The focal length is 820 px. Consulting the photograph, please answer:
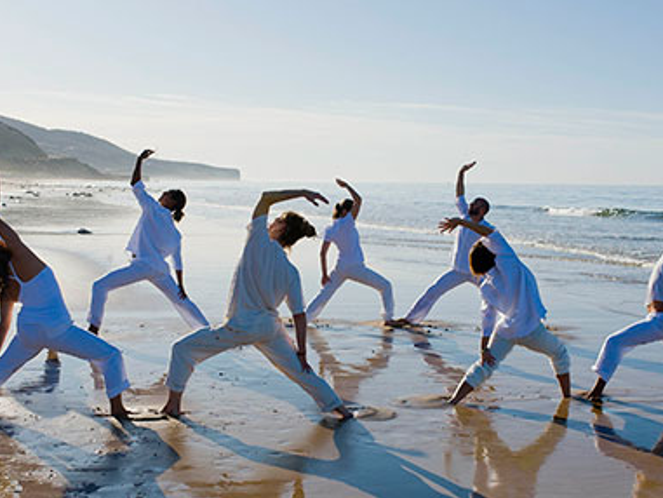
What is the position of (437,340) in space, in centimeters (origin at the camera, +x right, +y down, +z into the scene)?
(127, 109, 976)

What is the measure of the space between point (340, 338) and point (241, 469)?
4.74 m

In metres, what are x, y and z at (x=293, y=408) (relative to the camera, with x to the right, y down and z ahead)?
(-0.30, 1.26, 6.55)

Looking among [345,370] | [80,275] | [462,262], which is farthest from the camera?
[80,275]

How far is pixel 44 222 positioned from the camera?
27052 millimetres

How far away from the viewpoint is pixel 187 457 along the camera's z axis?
529 centimetres

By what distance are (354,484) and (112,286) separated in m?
4.58

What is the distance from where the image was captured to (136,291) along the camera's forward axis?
1304cm

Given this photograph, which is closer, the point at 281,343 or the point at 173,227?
the point at 281,343

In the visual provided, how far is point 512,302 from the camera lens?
253 inches

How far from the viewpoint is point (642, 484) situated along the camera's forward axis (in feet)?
15.9

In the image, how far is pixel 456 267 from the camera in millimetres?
9951

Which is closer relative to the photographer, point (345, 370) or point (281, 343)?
point (281, 343)

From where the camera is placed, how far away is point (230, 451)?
17.8 feet

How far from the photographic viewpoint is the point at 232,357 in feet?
27.7

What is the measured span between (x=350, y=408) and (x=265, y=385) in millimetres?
1026

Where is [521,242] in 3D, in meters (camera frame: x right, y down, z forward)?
(6.09, -0.19, 26.11)

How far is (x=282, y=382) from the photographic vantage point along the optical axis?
293 inches

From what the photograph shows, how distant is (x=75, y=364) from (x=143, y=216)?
1.56m

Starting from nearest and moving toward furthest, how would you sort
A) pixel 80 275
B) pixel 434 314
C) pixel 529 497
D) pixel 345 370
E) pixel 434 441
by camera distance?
pixel 529 497
pixel 434 441
pixel 345 370
pixel 434 314
pixel 80 275

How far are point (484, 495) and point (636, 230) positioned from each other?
1190 inches

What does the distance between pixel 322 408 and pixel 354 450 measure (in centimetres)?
71

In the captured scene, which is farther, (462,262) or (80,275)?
(80,275)
